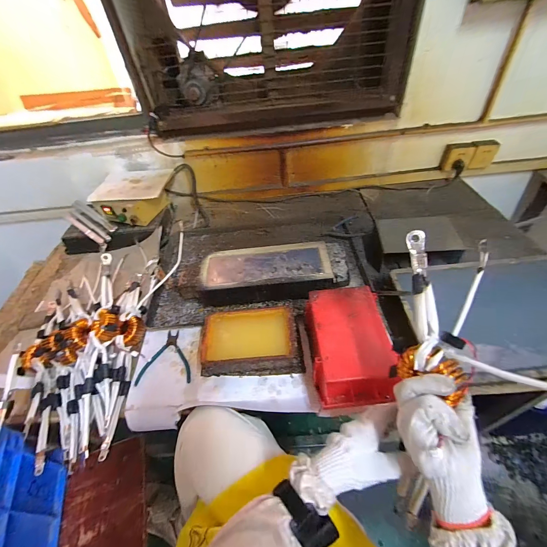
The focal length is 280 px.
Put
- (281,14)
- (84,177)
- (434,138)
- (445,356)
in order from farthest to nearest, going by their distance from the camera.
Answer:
(84,177), (434,138), (281,14), (445,356)

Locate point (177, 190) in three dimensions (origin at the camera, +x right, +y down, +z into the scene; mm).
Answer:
(-394, -340, 1139)

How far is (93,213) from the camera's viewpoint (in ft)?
3.414

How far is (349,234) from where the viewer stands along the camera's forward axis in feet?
2.939

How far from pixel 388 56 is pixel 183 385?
3.658 ft

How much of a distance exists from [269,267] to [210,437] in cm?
40.0

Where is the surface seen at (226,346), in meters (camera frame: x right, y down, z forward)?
(-0.110, 0.173, 0.659)

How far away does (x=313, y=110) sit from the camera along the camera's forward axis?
0.989m

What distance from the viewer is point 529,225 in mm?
1274

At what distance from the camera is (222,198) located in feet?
3.689

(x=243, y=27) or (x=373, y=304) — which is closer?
(x=373, y=304)

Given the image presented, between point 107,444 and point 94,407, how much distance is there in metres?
0.091

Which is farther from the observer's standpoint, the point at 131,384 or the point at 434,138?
the point at 434,138

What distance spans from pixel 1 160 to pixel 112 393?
107.2 centimetres

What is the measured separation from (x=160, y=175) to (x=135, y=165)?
0.135 m

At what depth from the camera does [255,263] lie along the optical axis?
746 millimetres

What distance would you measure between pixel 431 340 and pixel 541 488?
138.8cm

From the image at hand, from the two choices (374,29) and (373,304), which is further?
(374,29)

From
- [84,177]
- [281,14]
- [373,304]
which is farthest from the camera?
[84,177]

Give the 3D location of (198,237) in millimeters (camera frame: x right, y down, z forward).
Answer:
(-269, -130, 996)

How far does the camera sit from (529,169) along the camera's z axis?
1.225 m

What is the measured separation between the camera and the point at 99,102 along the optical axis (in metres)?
1.017

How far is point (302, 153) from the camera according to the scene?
107.2 cm
